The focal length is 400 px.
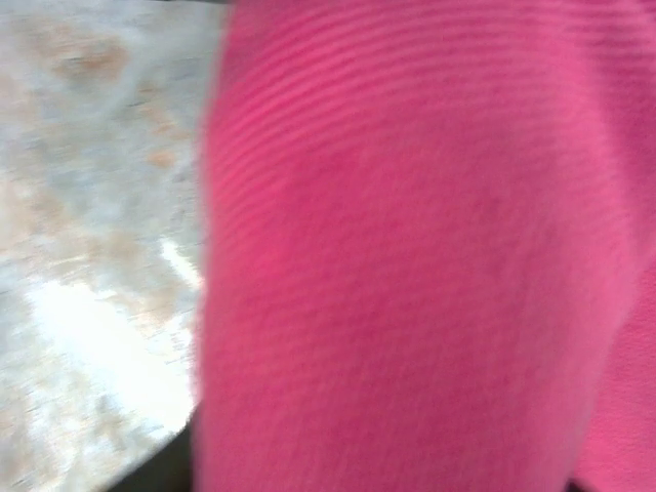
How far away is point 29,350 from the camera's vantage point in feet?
0.401

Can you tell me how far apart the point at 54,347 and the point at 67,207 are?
0.043 meters

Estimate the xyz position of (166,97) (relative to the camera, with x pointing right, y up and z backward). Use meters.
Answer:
(-0.049, 0.044, -0.117)

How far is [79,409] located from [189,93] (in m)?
0.102

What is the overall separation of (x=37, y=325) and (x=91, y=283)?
2.2cm

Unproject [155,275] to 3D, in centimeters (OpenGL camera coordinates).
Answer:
(-5.3, -0.8, -12.0)

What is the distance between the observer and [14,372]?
0.123 metres

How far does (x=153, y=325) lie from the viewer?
0.121 metres

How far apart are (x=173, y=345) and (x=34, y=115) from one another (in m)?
0.080

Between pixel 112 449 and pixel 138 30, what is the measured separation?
0.127 meters

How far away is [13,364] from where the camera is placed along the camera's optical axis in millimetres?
123

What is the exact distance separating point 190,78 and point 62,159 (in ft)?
0.149

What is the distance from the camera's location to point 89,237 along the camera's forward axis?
0.394 ft

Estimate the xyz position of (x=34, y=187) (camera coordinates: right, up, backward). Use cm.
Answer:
(-8.9, 1.8, -12.0)

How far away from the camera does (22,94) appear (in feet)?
0.388

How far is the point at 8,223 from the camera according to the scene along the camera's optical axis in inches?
4.74

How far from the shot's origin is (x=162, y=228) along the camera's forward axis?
11.9cm

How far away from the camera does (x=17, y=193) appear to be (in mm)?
120
